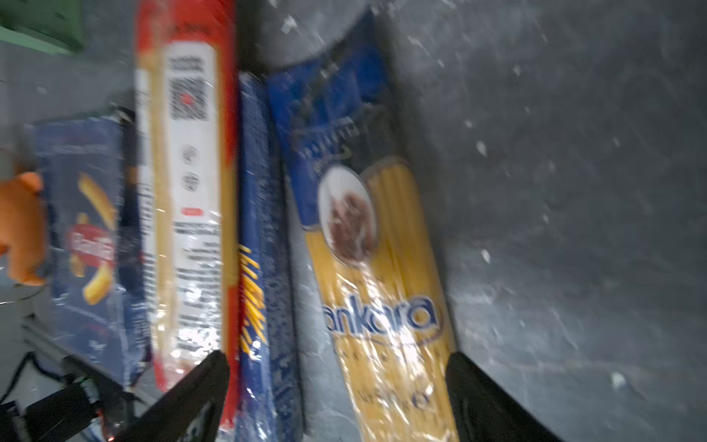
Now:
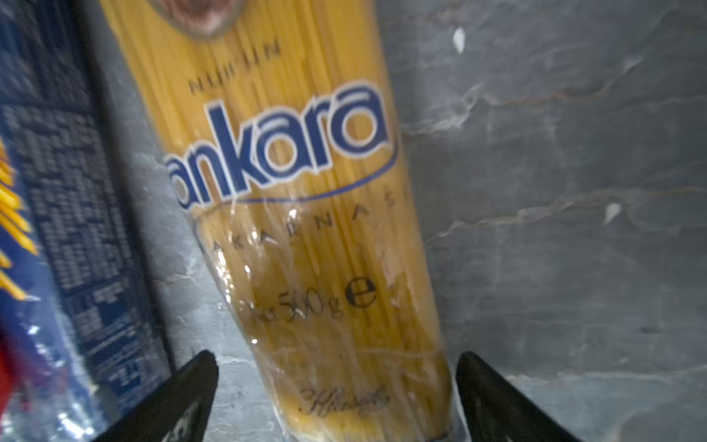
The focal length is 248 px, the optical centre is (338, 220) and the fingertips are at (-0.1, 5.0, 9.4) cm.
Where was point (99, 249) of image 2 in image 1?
[284, 338]
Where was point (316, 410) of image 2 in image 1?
out of view
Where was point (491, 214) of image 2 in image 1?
[517, 360]
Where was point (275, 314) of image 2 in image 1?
[371, 399]
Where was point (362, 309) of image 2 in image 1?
[421, 410]
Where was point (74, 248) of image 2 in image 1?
[276, 338]
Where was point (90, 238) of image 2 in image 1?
[281, 332]
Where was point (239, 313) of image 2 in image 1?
[353, 393]
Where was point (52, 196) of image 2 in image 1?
[273, 314]
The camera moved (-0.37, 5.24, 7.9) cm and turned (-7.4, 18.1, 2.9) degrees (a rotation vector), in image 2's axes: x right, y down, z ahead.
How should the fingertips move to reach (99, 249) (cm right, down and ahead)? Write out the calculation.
In image 1: (284, 338)
Lens distortion: small
Corrected for the turn = (284, 338) rotated by (7.4, -18.1, -2.9) degrees = (205, 317)
Disparity in x = 205 - 99 = 106 px
Pixels from centre = 205 - 338 = -133 px
Depth = (focal length * move right - pixels from centre * move ahead) / disparity = (248 * (-0.37) - (-133) * 7.9) / 106 = (-91.76 - (-1050.7)) / 106 = 958.94 / 106 = 9.0 cm
Right of the camera = (x - centre x) * depth / focal length = (99 - 338) * 9.0 / 248 = -8.7 cm
Down from the camera = (y - centre y) * depth / focal length = (249 - 220) * 9.0 / 248 = 1.1 cm
Offset = (right, down, depth) - fingertips = (-8.7, 1.1, 9.0) - (-0.1, 5.0, 9.4) = (-8.6, -3.9, -0.4) cm
Is that point where the fingertips would close? no
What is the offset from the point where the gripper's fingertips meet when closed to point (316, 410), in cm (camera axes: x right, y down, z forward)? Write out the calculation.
In image 1: out of view, so can't triangulate
Depth by eye ~ 9.1 cm
Right of the camera ~ -0.8 cm
Down from the camera ~ 6.5 cm
Offset = (right, down, depth) - fingertips = (-0.8, 6.5, 9.1) - (-0.1, 5.0, 9.4) = (-0.7, 1.5, -0.3) cm
Is that point where the fingertips would close? maybe
